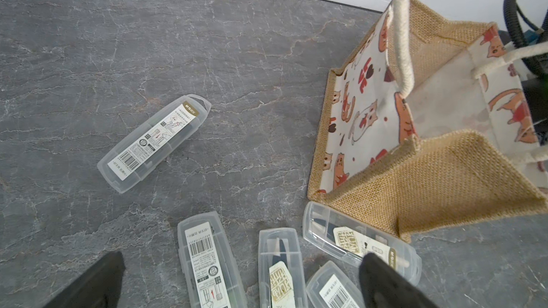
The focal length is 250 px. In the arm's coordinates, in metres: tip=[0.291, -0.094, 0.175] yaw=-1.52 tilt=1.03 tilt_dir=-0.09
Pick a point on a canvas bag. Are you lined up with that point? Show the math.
Canvas bag: at (471, 175)
Going straight down, the gripper lands at: (204, 273)
Error right in the image: about 0.211 m
Error up in the image: about 0.065 m
Image right, in the arm's axes = (cos(yaw), sin(yaw)) = (cos(-1.52), sin(-1.52)) = (0.051, -0.999)
Image up, in the arm's axes = (-sin(yaw), cos(yaw)) = (0.999, 0.051)
Move = error right * image right + error up * image up = 0.211 * (0.051, -0.999) + 0.065 * (0.999, 0.051) = (0.076, -0.207) m
Target = tip + move = (0.291, -0.094) + (0.076, -0.207) = (0.367, -0.301) m
Distance to move = sqrt(0.076^2 + (-0.207)^2) = 0.221 m
Lined up (within 0.02 m)? 0.221 >= 0.02, so no
